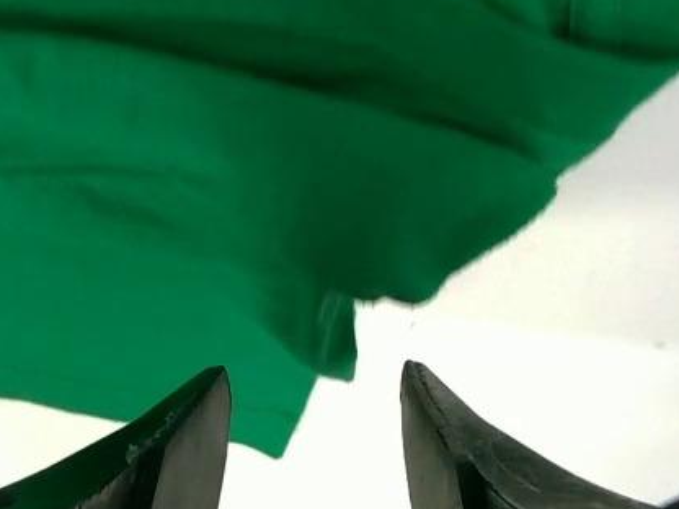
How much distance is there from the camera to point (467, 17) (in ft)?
0.458

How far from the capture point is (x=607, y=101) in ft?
0.493

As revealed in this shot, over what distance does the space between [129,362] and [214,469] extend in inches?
4.40

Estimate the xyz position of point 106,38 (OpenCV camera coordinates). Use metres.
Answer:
(-0.053, -0.049, 0.149)

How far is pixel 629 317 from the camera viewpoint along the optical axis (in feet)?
0.681

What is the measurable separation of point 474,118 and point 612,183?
0.151 ft

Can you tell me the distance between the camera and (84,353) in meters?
0.223

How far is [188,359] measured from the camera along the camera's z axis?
0.223 m

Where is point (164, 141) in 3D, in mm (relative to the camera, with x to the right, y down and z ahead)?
(-44, -28, 163)

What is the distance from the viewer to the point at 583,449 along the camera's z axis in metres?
0.262

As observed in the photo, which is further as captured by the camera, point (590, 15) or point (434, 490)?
point (590, 15)

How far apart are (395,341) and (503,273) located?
45 millimetres

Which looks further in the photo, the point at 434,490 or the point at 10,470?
the point at 10,470

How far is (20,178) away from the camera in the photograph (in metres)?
0.174

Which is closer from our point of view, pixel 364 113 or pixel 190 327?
pixel 364 113

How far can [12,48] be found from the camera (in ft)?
0.485

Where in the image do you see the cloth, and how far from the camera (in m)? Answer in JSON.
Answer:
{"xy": [222, 141], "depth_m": 0.162}
